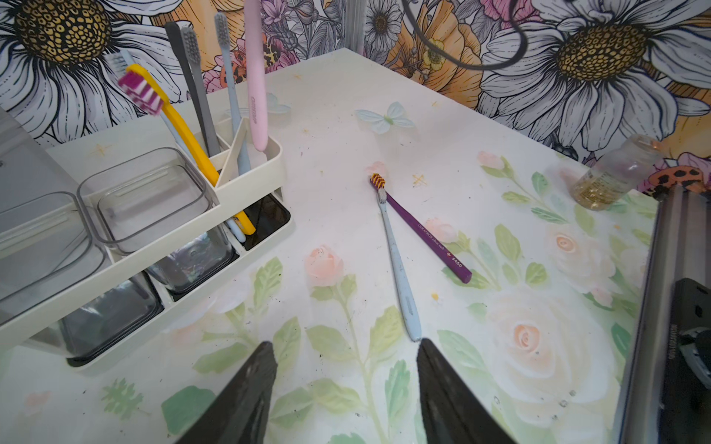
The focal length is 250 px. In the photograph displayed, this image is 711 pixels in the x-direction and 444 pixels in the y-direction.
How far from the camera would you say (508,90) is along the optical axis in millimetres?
525

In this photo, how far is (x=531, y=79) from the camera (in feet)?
1.606

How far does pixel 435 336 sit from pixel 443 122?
385 mm

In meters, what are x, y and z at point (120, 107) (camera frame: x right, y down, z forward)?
(-0.389, -0.172, 0.426)

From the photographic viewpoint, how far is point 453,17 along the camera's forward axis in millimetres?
529

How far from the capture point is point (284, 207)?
0.314m

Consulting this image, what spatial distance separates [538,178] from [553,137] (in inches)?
7.08

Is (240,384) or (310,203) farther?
(310,203)

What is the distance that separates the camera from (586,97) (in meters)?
0.447

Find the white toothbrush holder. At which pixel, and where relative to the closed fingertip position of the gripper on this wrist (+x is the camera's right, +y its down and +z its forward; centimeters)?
(251, 181), offset (-8.5, -7.9, 12.5)

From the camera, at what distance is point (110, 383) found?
21.3cm

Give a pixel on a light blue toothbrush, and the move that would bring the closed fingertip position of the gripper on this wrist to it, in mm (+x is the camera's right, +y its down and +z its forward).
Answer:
(398,269), offset (58, 8, 192)

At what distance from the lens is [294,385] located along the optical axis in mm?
221

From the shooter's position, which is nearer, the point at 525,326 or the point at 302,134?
the point at 525,326

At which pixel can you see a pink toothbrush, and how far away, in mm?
[256, 77], 179 mm

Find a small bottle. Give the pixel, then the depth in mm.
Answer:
[616,172], 332 mm

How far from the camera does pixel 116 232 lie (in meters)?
0.190

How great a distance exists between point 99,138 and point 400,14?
65.7 cm

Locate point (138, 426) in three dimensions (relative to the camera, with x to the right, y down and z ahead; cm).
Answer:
(-16.6, 15.8, 19.8)

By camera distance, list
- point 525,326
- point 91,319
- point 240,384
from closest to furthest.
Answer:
point 240,384 → point 91,319 → point 525,326

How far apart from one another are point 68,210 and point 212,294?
0.132 meters
